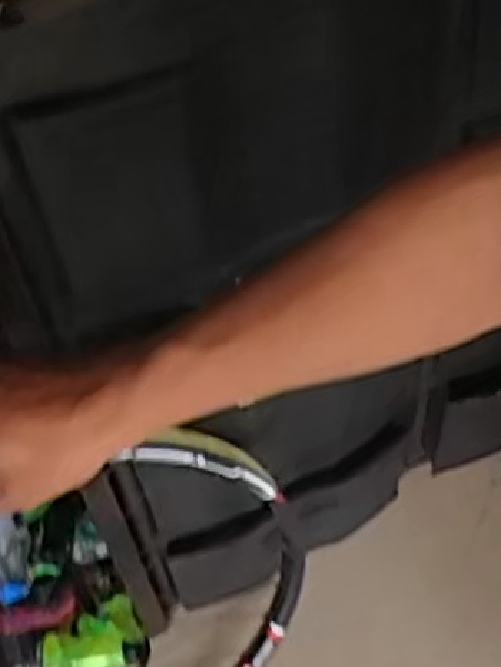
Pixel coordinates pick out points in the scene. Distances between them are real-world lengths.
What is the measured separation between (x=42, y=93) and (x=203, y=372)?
16.6 centimetres

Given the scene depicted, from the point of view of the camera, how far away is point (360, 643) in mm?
1113

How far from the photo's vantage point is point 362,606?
3.730 ft

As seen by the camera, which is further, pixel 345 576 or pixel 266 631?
pixel 345 576

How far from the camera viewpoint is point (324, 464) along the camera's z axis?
1020 mm

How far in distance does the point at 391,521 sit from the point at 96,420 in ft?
2.444

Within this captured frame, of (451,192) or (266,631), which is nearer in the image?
(451,192)

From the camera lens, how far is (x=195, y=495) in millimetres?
986

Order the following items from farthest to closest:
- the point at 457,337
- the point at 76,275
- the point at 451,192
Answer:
the point at 76,275 > the point at 457,337 > the point at 451,192

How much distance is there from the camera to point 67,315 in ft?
2.122

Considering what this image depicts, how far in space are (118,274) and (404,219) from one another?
0.254 meters

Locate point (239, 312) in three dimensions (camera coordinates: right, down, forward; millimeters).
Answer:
(-6, -11, 472)

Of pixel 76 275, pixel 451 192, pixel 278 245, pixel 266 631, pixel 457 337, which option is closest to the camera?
pixel 451 192

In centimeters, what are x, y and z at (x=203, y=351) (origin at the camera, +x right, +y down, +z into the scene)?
(-2.4, 0.8, 48.4)

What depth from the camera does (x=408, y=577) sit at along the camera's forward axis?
115.9 cm

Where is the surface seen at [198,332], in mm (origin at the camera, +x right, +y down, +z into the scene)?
(-27, -1, 482)

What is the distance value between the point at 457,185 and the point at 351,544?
82.1 centimetres

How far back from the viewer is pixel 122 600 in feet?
3.615

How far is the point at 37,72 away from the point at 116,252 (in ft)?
0.585

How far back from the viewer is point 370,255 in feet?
1.448

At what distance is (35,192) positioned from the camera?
0.541 meters

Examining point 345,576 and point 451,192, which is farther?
point 345,576

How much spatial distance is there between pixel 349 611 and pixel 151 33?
0.832 meters
